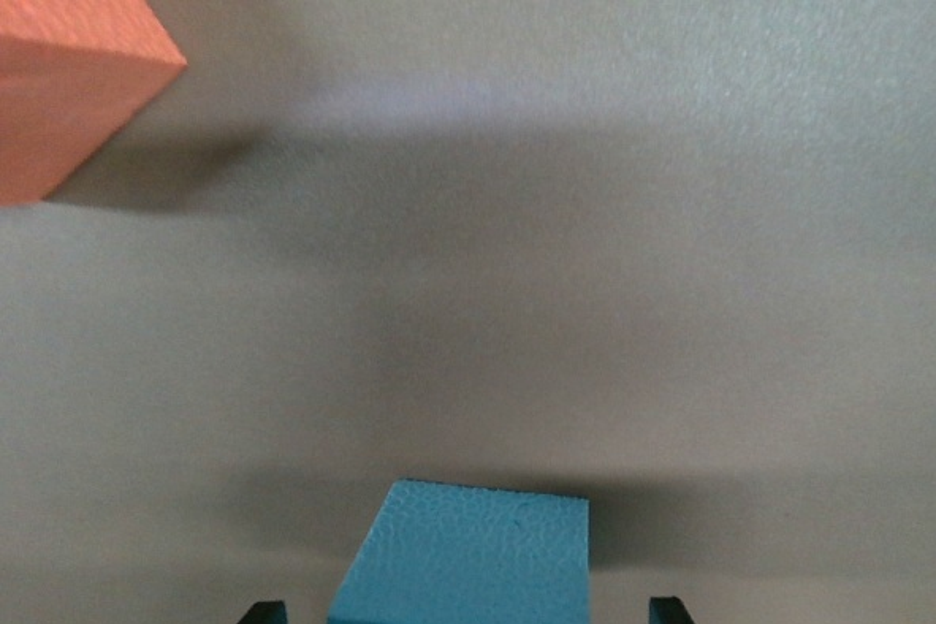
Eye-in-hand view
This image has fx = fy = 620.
Q: If the gripped light blue block at (460, 613) were knocked directly away from the orange block at (83, 62), would it slide toward the right or left edge of the picture?
A: right
Q: To carry the gripped light blue block at (460, 613) over to the orange block at (83, 62), should the arm head toward the right side of the frame?
A: no
